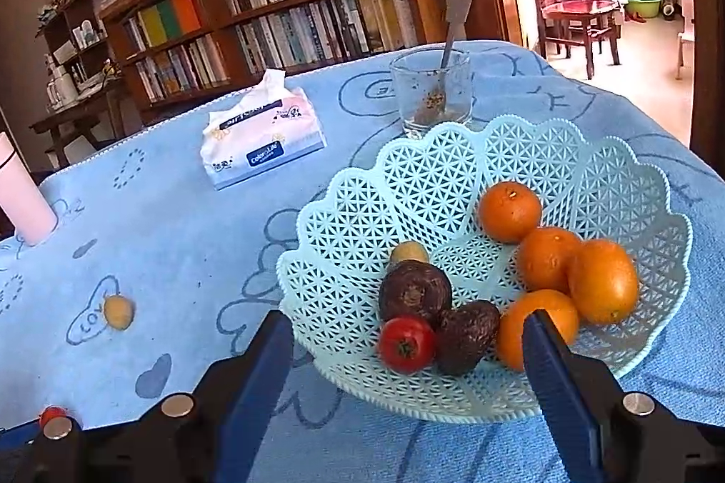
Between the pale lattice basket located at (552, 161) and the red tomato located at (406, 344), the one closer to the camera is the red tomato.
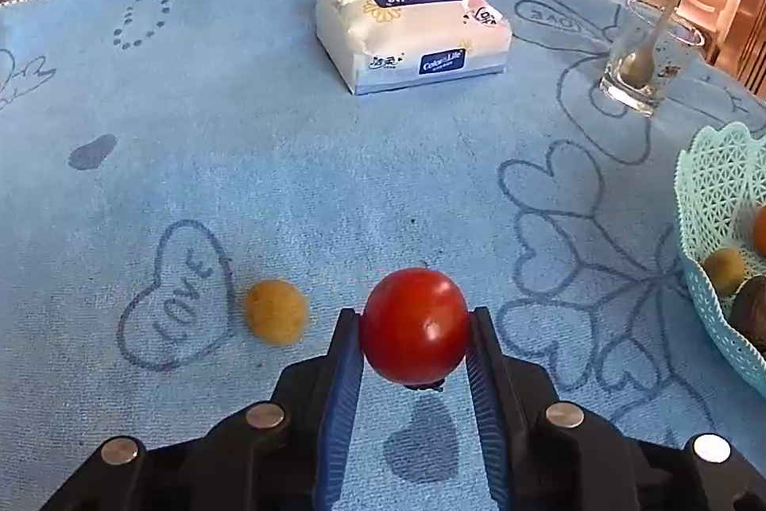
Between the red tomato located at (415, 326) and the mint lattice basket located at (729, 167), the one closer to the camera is the red tomato.
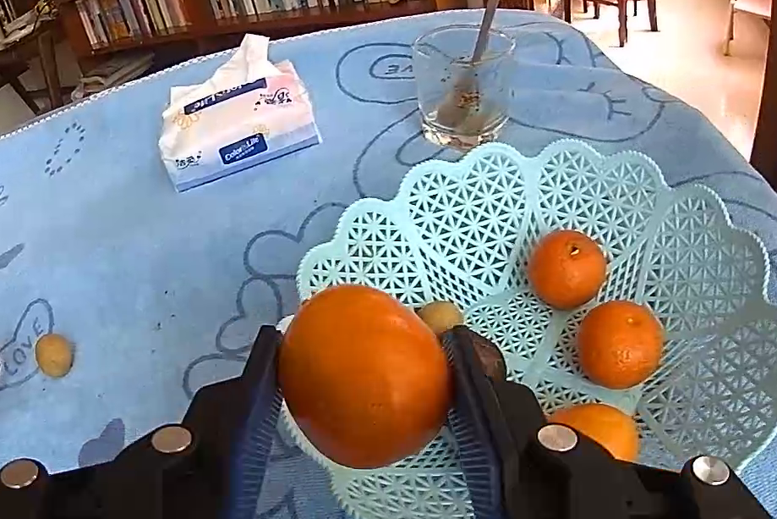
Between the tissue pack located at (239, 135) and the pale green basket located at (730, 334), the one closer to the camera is the pale green basket.
